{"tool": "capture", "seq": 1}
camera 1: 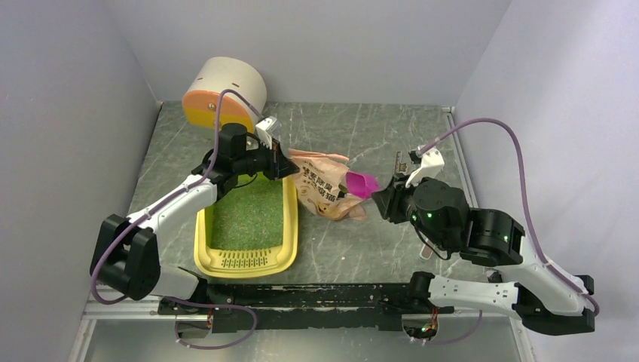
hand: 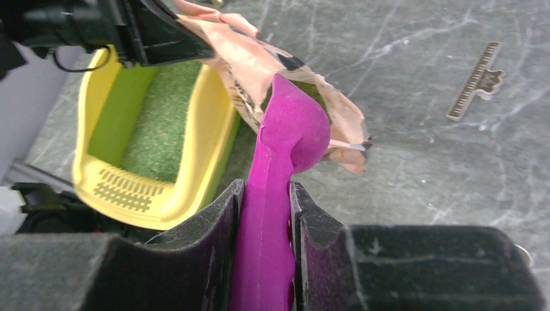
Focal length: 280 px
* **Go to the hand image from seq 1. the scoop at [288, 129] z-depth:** 17.1 centimetres
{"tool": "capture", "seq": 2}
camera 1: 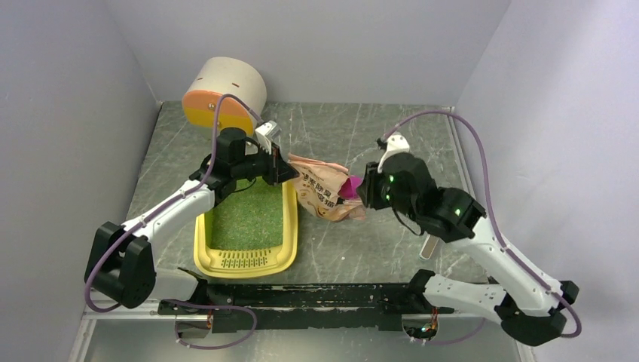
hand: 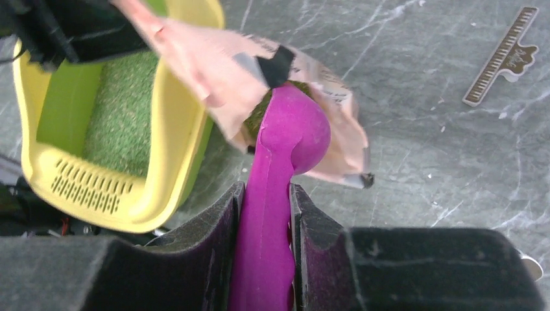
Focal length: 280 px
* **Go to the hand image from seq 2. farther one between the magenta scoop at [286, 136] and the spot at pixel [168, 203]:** The spot at pixel [168, 203]
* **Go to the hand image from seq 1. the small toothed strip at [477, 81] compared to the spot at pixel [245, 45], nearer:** The spot at pixel [245, 45]
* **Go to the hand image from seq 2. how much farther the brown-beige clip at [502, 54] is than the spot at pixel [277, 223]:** 25.3 centimetres
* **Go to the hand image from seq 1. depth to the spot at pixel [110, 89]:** 55.0 centimetres
